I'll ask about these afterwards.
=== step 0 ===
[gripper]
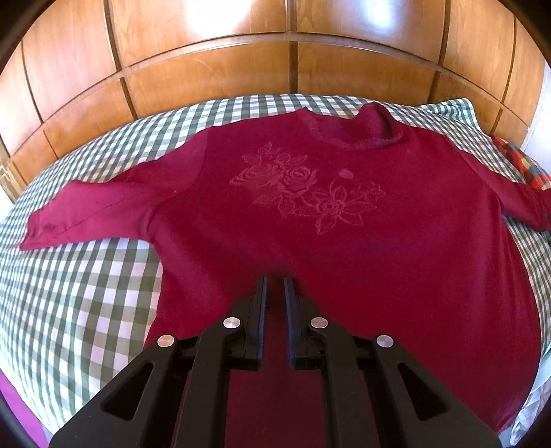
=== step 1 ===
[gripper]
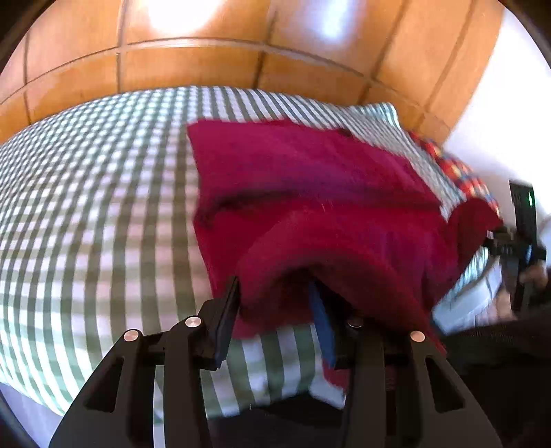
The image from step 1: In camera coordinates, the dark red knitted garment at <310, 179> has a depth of 0.24 metres.
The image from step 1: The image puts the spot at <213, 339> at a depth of 0.07 metres.
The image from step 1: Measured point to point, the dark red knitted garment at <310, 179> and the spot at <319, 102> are 0.44 metres apart.
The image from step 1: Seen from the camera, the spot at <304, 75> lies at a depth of 0.51 metres.
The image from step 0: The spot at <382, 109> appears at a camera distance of 0.26 metres.
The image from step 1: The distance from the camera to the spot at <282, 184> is 0.23 metres.
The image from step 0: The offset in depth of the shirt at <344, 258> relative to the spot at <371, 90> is -0.25 metres.
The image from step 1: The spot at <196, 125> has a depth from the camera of 0.29 metres.
